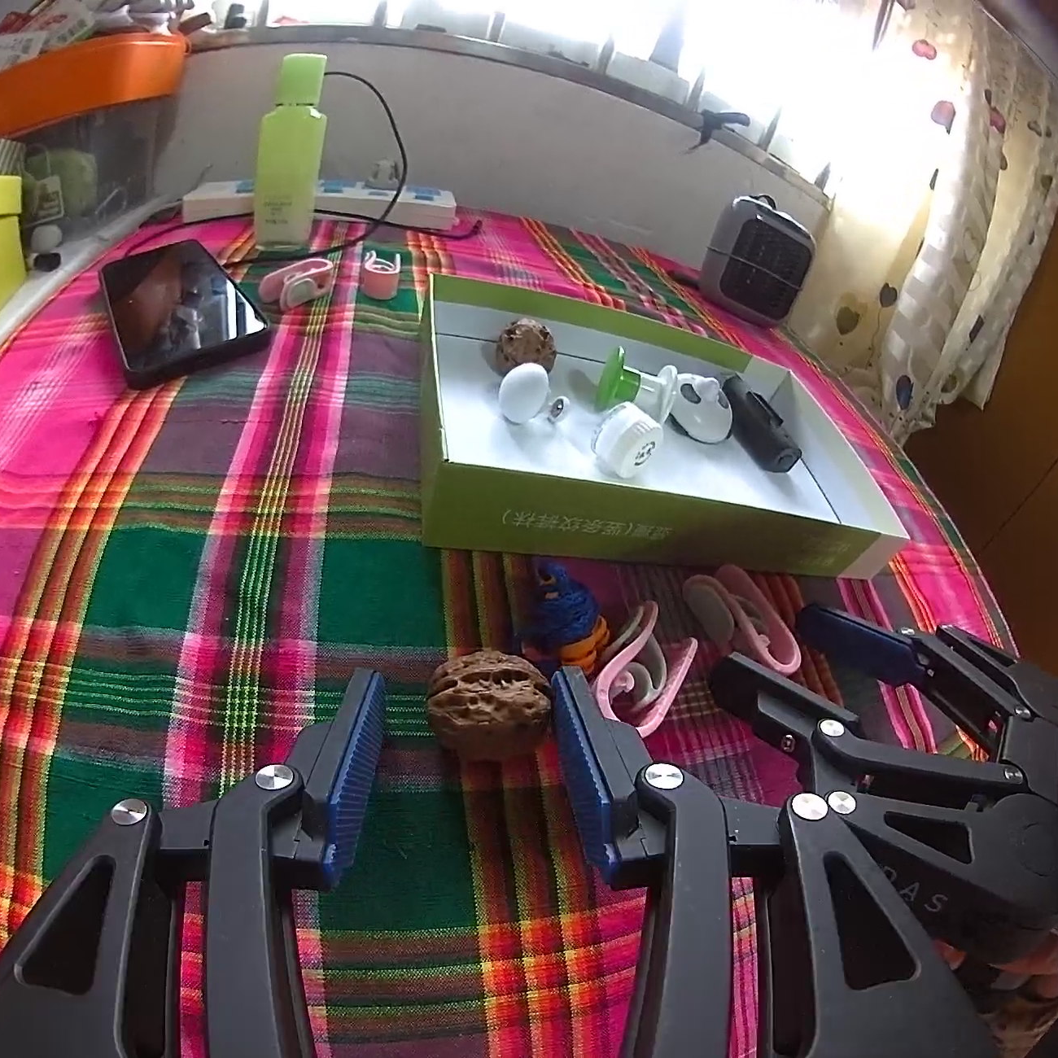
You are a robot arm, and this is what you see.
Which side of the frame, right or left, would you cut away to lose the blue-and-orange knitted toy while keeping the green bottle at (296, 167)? Right
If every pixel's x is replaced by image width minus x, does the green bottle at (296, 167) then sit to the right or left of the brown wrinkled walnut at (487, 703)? Right
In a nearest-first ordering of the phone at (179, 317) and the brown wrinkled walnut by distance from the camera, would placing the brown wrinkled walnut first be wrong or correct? Correct
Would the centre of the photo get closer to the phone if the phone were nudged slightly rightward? Yes
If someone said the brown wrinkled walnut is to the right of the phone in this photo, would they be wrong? No
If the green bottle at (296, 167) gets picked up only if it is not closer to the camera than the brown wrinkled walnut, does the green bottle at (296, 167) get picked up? Yes
